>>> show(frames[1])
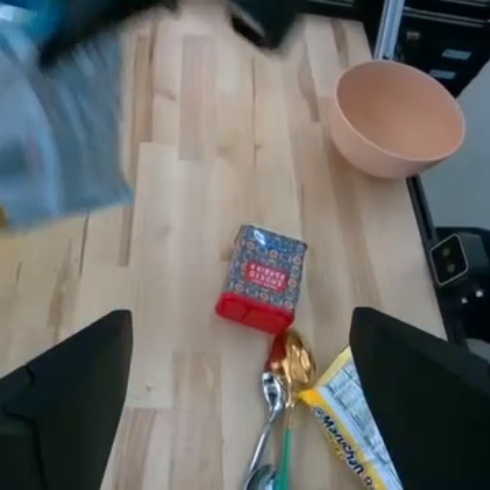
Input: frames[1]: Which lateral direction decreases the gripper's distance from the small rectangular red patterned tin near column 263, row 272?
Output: right
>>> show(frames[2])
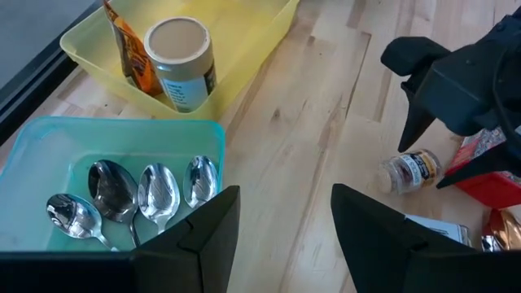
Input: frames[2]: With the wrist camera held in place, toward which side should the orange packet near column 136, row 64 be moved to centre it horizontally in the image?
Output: right
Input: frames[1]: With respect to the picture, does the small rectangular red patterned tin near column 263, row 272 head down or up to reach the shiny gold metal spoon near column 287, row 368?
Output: down
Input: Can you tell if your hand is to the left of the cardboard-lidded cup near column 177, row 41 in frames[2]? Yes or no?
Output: No
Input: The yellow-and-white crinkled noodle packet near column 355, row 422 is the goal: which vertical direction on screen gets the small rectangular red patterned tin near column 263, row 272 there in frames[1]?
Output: down
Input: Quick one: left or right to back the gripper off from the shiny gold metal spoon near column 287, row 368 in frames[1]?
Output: left
